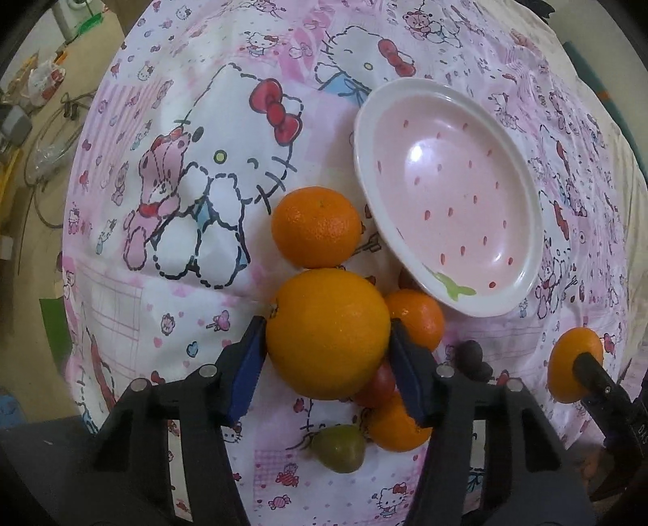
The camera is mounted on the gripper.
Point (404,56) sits 18.5 centimeters from the camera.
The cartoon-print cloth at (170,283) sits 10.8 centimeters from the camera.
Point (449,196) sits 17.8 centimeters from the camera.
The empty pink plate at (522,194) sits 18.5 centimeters from the camera.
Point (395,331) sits 10.2 centimeters from the camera.
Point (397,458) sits 13.1 centimeters from the camera.
